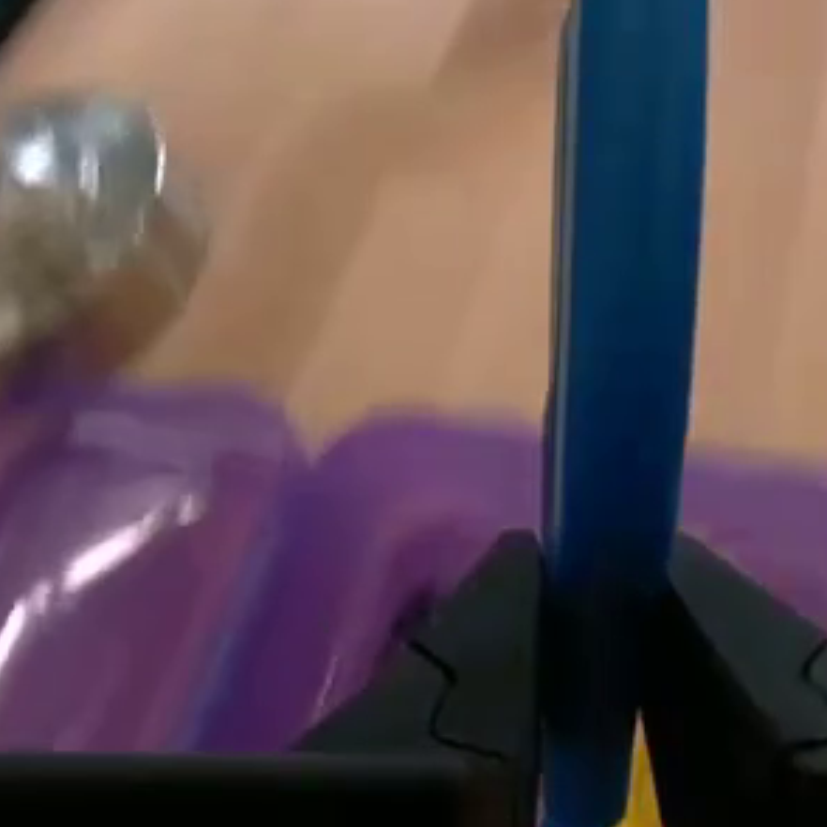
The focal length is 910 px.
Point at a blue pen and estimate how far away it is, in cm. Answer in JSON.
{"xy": [637, 26], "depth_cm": 6.7}
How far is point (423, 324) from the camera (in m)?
0.292
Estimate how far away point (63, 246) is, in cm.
30.0
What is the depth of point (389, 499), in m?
0.257
